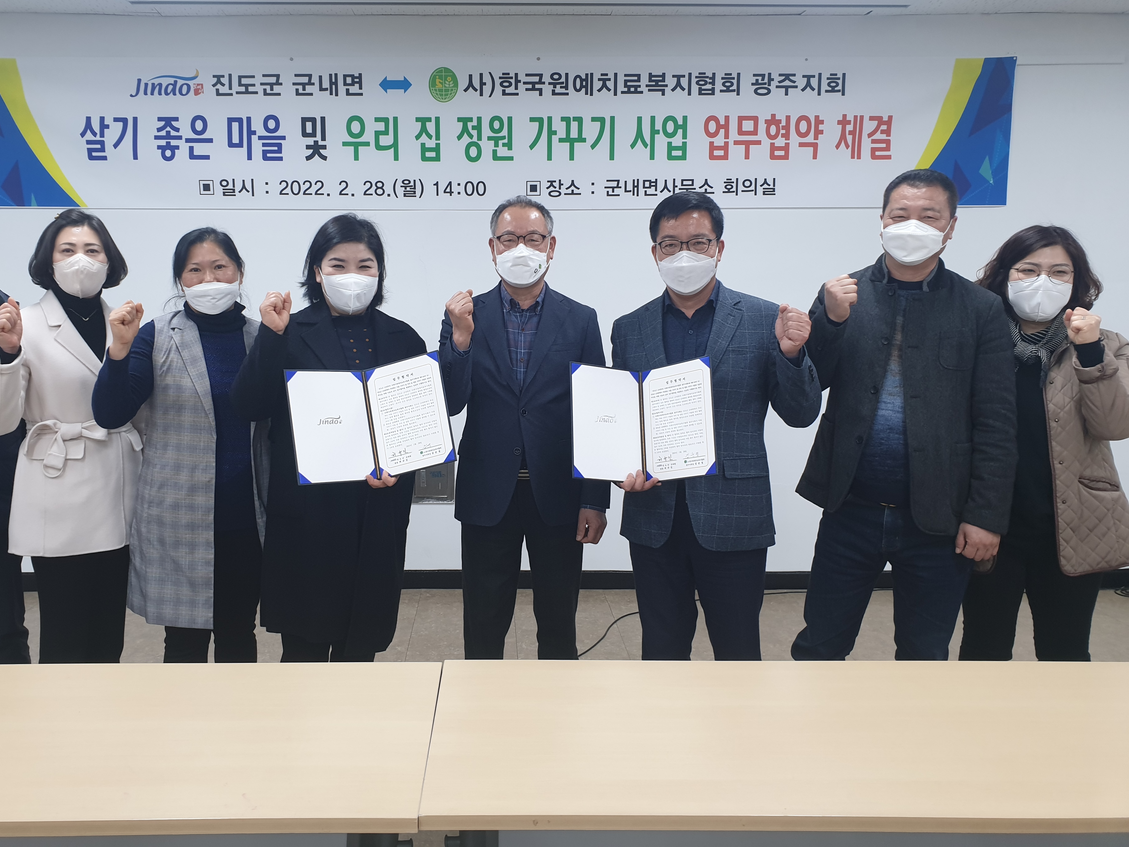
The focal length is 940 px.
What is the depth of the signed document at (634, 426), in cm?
247.5
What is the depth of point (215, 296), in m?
2.455
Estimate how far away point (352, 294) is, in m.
2.410
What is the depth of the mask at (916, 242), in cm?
242.0
